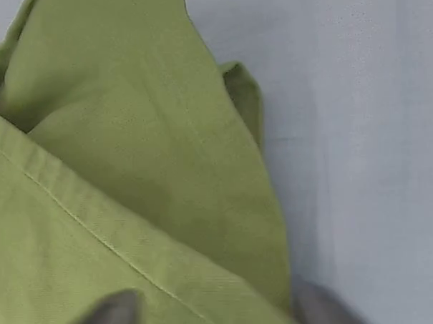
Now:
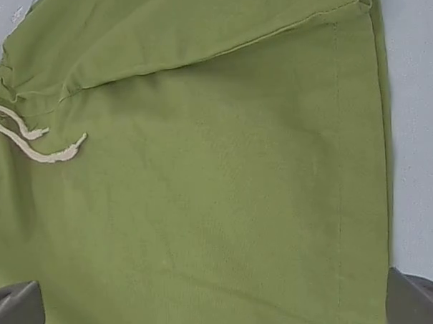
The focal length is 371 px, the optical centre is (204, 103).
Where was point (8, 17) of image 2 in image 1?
out of view
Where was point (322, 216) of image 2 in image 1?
out of view
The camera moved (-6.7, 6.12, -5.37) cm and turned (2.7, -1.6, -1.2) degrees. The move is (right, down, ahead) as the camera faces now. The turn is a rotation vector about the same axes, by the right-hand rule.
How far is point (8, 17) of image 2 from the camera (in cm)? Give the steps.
In image 1: out of view, so can't triangulate
Depth ≈ 70.7 cm
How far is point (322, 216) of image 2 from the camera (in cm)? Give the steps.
In image 1: out of view, so can't triangulate
Depth ≈ 16.2 cm
